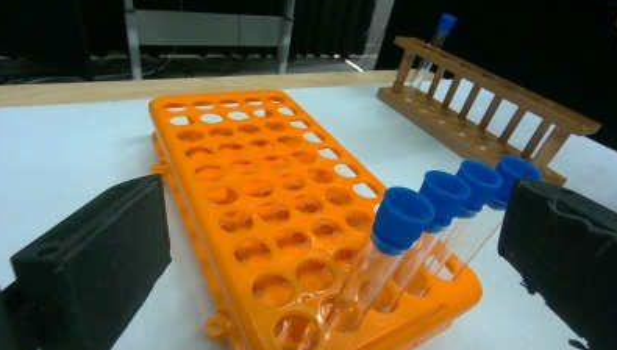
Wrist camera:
### What's the depth to the spot at pixel (367, 149)?
0.367 meters

### Based on this photo, what's the distance between the spot at pixel (578, 175) and the spot at pixel (124, 136)?
0.501 meters

### I wonder if the spot at pixel (578, 175) is further away from the camera than the spot at pixel (124, 136).
yes

### Say whether the spot at pixel (111, 85) sits closer to the lens than the spot at pixel (491, 16) does.
yes

### What's the camera depth reading for the spot at pixel (395, 85)?
0.473 meters

